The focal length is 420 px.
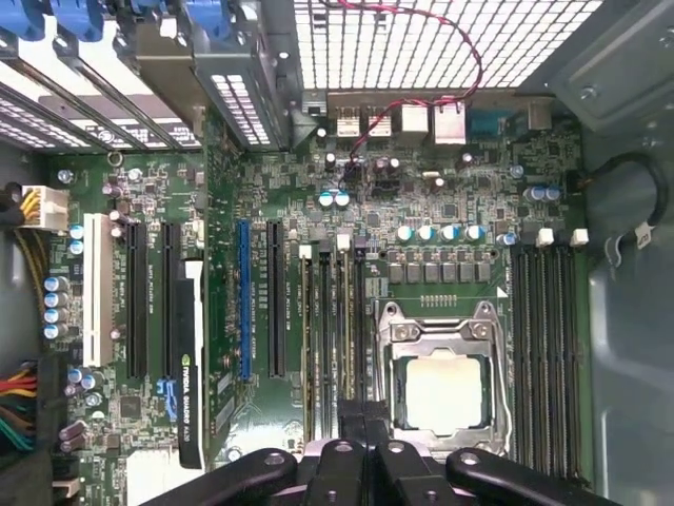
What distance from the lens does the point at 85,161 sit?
0.811 ft

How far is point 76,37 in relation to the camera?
13.8 centimetres

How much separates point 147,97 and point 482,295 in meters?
0.203

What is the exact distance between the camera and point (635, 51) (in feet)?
0.507

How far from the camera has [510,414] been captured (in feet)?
0.799

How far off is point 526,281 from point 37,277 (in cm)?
28.6

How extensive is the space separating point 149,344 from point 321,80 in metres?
0.176

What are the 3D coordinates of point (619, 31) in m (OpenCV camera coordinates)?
(0.106, -0.085, 0.154)

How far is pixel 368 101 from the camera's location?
224mm

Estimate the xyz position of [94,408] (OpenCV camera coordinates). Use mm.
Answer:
(-142, 88, 242)

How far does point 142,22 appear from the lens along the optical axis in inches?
5.46

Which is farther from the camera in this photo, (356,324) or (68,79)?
(356,324)

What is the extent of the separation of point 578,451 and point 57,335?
12.18 inches

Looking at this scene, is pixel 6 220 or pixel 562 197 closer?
pixel 6 220

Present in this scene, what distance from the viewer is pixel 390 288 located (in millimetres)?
247

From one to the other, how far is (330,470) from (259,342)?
0.151 metres

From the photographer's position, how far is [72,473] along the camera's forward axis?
23.7cm

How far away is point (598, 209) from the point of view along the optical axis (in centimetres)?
23.9

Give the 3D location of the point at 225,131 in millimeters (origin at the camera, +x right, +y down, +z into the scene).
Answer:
(-54, -62, 203)

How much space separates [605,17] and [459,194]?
0.369ft

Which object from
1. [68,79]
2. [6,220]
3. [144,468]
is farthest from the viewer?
[144,468]

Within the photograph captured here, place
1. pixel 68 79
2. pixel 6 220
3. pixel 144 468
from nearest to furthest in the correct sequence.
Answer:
pixel 68 79, pixel 6 220, pixel 144 468

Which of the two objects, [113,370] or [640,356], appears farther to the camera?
[113,370]
